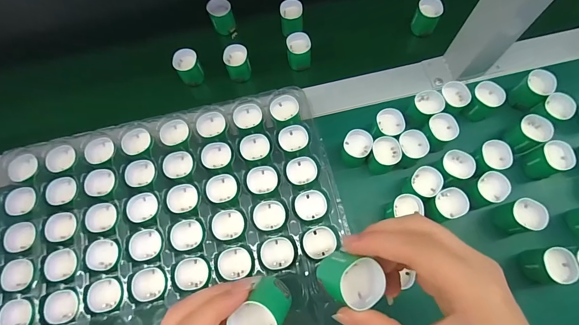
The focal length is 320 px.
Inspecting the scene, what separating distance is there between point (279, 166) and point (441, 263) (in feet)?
0.59

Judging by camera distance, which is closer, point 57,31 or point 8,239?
point 8,239

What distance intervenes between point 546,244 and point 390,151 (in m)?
0.18

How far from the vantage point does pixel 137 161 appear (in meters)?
0.33

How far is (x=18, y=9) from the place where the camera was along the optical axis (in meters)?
1.26

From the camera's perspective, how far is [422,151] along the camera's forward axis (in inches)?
12.70

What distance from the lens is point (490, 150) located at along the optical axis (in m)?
0.33

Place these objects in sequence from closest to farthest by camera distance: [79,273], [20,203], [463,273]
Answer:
1. [463,273]
2. [79,273]
3. [20,203]

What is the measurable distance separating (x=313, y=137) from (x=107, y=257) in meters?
0.23

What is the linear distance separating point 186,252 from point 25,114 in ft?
5.66

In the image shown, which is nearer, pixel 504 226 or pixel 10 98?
pixel 504 226

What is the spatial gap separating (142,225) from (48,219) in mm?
92

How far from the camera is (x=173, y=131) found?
0.35 metres

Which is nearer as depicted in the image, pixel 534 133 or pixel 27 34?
pixel 534 133

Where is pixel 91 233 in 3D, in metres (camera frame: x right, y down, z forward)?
(-0.190, 0.068, 0.308)

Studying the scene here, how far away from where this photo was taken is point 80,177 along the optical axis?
0.32 m

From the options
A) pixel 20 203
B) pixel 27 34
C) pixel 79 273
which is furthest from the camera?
pixel 27 34

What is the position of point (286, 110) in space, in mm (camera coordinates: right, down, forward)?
(-3, -56, 344)

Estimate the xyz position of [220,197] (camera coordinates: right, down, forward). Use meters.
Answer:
(-0.068, 0.034, 0.318)

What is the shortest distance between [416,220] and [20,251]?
360 mm

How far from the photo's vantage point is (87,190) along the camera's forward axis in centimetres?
32.1

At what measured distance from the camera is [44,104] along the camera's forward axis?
157.3 cm

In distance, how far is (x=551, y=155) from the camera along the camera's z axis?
1.066 feet
